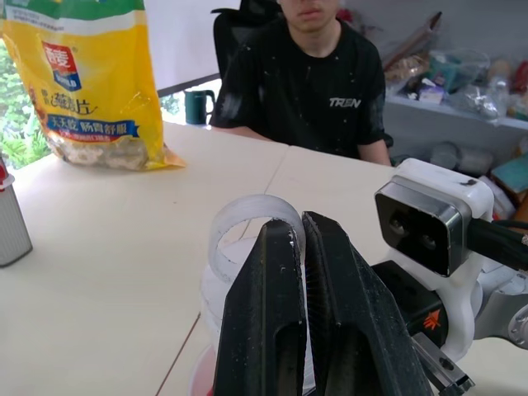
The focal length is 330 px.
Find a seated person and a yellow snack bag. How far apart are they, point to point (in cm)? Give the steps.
Seated person: pixel (318, 73), depth ≈ 86.7 cm
Yellow snack bag: pixel (82, 82), depth ≈ 40.5 cm
Difference across the image ≈ 41.9 cm
Depth difference = 86.7 - 40.5 = 46.2 cm
Distance = √(difference across the image² + depth difference²) = √(41.9² + 46.2²) = 62.4 cm
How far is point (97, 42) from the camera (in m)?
0.390
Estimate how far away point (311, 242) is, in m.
0.084
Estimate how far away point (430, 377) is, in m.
0.135
